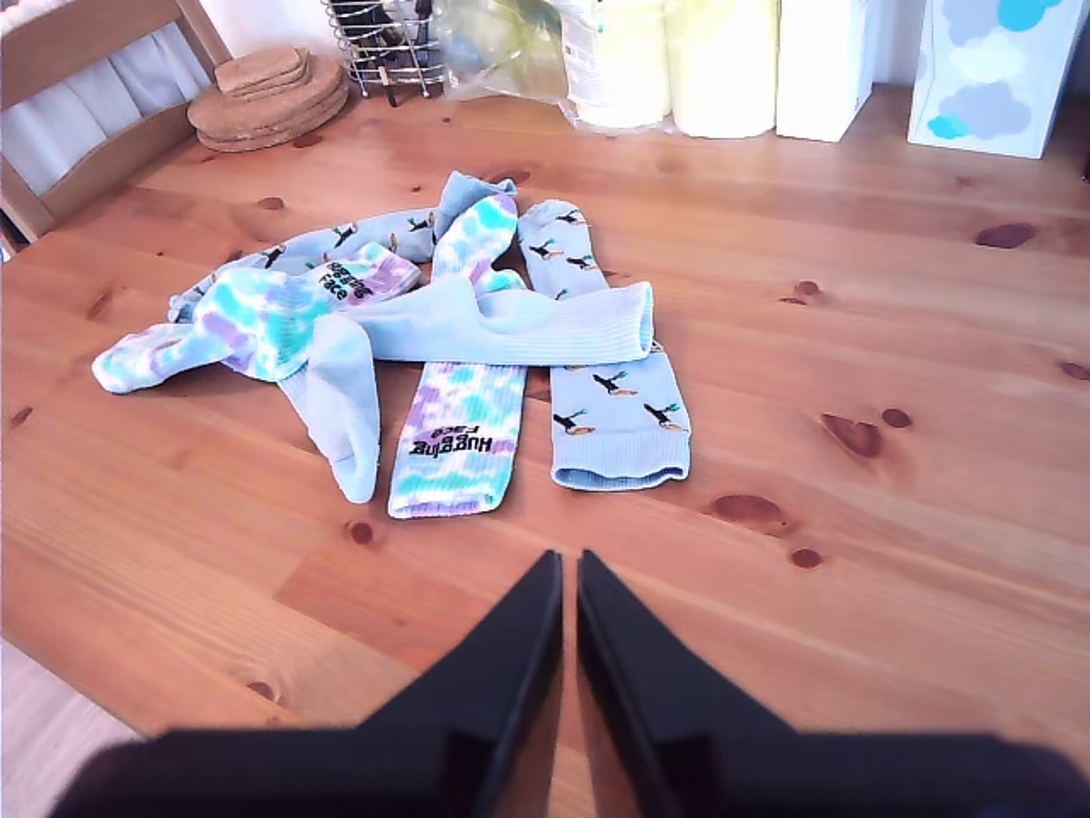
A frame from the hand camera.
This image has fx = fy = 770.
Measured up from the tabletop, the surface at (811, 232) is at 0.0 centimetres.
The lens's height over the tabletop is 34.2 centimetres.
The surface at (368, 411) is 2.4 centimetres above the tabletop.
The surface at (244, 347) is 2.6 centimetres above the tabletop.
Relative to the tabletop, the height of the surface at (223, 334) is 3.8 centimetres.
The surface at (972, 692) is 0.0 centimetres above the tabletop.
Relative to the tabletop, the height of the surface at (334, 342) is 4.2 centimetres.
